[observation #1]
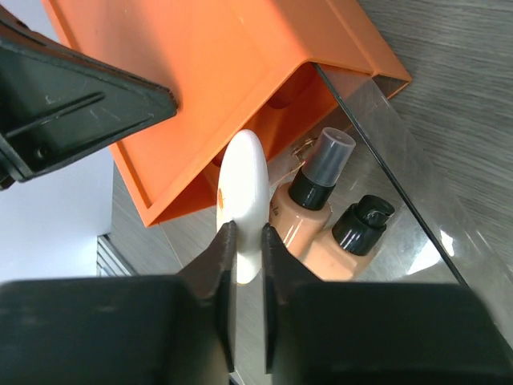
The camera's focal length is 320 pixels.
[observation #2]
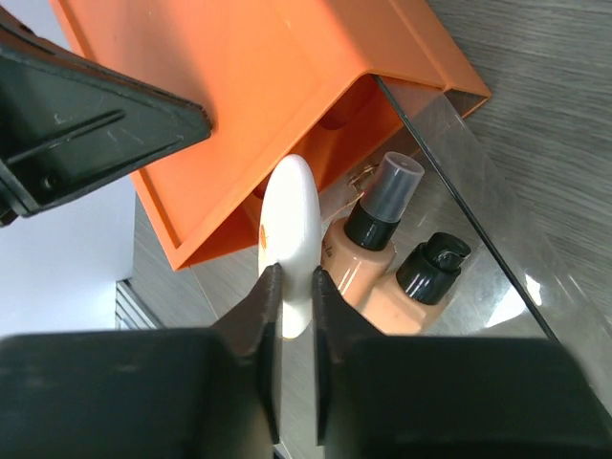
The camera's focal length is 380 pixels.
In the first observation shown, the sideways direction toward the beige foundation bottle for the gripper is right.
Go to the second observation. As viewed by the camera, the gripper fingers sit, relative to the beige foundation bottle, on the left.
